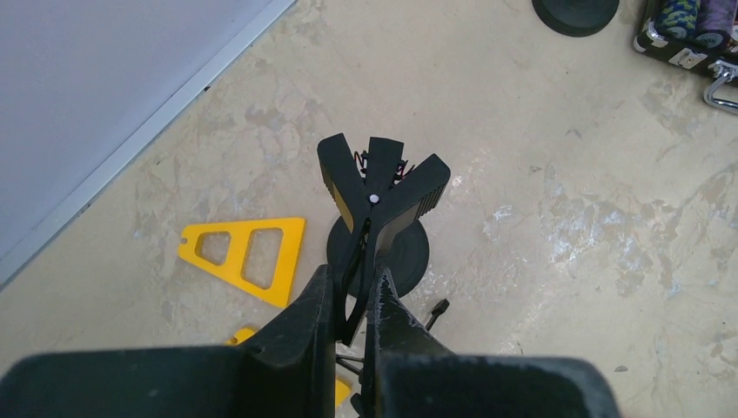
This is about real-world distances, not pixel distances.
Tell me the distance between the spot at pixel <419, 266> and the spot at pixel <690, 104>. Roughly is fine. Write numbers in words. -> four hundred five millimetres
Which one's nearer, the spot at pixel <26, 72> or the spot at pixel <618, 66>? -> the spot at pixel <26, 72>
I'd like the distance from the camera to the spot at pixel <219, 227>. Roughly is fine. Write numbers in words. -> three hundred ninety-five millimetres
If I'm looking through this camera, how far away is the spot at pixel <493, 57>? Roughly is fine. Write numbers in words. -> four hundred sixty-three millimetres
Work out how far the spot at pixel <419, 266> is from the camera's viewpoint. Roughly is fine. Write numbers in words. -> three hundred ninety-eight millimetres
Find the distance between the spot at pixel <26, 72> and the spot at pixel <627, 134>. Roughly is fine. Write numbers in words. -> six hundred fourteen millimetres
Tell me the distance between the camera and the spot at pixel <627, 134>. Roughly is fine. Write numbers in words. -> four hundred fifty-three millimetres
